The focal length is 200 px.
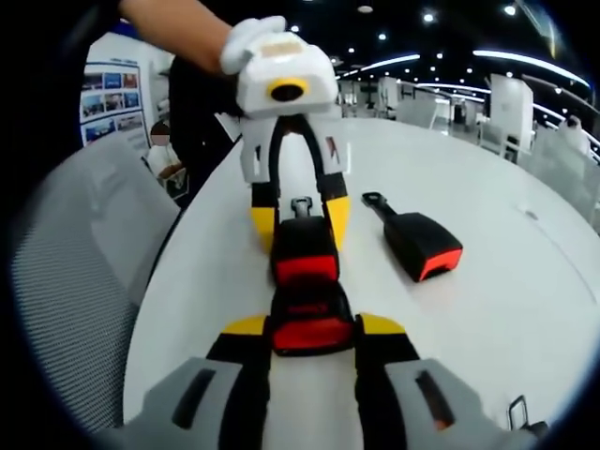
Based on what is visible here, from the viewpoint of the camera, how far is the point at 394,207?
0.24 meters

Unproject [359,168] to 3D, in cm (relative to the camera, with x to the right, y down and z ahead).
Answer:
(10.4, -12.0, 36.5)

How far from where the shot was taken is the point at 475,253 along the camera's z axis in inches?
6.01

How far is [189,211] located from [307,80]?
0.28 meters

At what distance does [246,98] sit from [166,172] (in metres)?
1.68

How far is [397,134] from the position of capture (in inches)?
28.19

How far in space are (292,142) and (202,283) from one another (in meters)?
0.59

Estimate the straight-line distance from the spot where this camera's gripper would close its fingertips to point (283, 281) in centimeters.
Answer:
3.4

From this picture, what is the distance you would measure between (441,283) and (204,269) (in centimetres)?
21.9

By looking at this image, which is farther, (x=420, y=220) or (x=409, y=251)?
(x=420, y=220)

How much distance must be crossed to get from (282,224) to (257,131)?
8.9 centimetres

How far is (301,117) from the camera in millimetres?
153

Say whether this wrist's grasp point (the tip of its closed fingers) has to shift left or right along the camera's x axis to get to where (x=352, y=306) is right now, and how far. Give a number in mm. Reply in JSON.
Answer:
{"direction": "right", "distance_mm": 30}

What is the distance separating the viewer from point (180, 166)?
1292 millimetres

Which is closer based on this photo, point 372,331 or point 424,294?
point 372,331

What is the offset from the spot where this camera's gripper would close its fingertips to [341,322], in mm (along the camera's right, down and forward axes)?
(16, -10, -24)

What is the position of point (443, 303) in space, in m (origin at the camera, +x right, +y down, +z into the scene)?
(0.108, 0.058, 0.120)

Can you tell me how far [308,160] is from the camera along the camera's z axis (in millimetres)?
429

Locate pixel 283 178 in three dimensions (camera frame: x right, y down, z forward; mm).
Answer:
(-41, -93, 349)

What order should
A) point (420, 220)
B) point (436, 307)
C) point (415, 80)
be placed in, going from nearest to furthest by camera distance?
point (436, 307) < point (420, 220) < point (415, 80)

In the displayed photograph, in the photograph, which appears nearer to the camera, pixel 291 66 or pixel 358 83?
pixel 291 66

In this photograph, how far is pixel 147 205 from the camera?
223 mm

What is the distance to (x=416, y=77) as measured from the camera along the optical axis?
380.0cm

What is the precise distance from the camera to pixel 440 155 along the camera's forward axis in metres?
0.46

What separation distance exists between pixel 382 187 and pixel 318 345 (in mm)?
256

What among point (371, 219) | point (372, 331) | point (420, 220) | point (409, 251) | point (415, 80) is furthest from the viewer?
point (415, 80)

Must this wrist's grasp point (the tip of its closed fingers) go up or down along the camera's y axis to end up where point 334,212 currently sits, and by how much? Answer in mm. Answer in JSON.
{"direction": "up", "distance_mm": 77}
